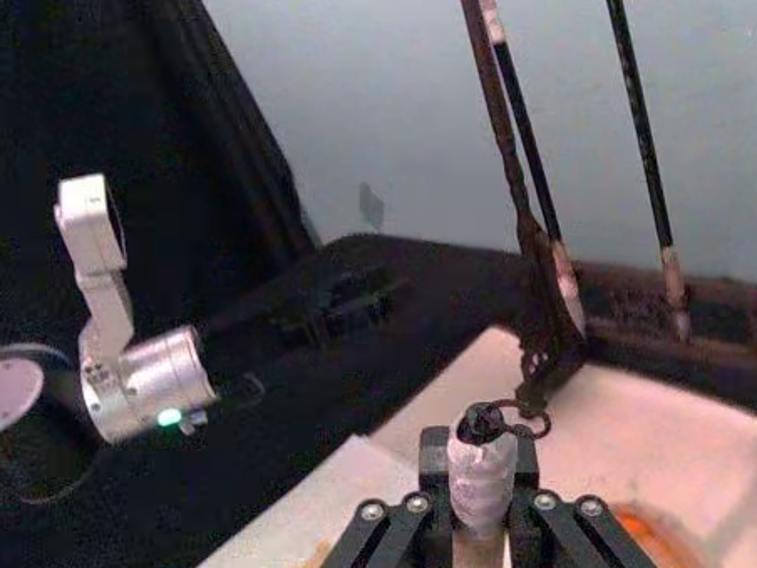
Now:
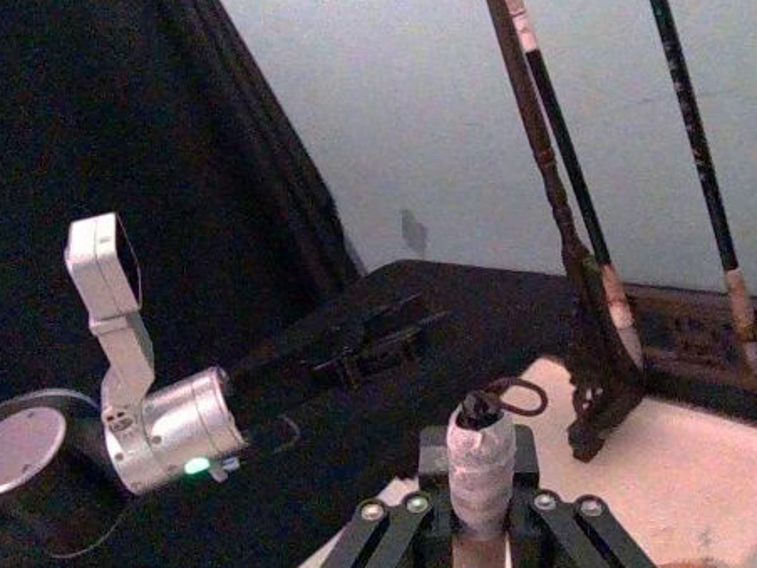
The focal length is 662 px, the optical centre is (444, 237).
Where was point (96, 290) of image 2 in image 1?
[85, 247]
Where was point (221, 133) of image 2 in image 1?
[181, 100]
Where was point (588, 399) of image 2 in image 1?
[535, 364]
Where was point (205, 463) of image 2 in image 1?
[177, 415]
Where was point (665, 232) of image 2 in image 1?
[611, 214]
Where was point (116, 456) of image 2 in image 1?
[92, 406]
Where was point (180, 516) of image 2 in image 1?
[140, 471]
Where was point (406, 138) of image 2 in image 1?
[368, 114]
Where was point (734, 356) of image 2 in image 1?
[665, 325]
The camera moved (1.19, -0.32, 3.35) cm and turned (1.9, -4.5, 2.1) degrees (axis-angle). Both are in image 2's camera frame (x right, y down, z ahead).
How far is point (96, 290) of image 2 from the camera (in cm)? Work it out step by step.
In image 1: (85, 247)
Lens distortion: small
Corrected for the turn = (85, 247) rotated by (-1.9, 4.5, -2.1) degrees = (150, 280)
Parallax in x = 150 - 96 = 54 px
Pixels from centre = 150 - 444 = -294 px
Depth = (focal length * move right - pixels from centre * move ahead) / parallax = (662 * 1.19 - (-294) * 3.35) / 54 = (787.78 - (-984.9)) / 54 = 1772.68 / 54 = 32.8 cm
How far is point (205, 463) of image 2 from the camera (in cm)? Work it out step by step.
In image 1: (177, 415)
Lens distortion: small
Corrected for the turn = (177, 415) rotated by (-1.9, 4.5, -2.1) degrees = (240, 442)
Parallax in x = 240 - 205 = 35 px
Pixels from centre = 240 - 444 = -204 px
Depth = (focal length * move right - pixels from centre * move ahead) / parallax = (662 * 1.19 - (-204) * 3.35) / 35 = (787.78 - (-683.4)) / 35 = 1471.18 / 35 = 42.0 cm
